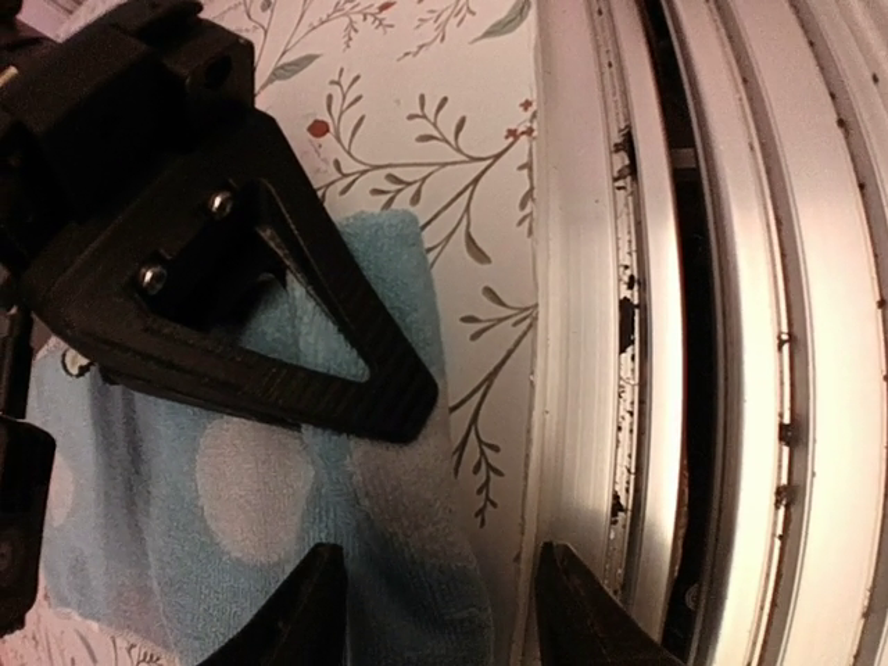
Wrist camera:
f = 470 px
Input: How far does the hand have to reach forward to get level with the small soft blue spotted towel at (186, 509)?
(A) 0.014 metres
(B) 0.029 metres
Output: B
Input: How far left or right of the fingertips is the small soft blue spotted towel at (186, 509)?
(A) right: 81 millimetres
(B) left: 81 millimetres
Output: B
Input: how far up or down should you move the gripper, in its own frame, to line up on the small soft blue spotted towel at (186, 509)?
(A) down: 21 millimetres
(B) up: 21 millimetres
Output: A
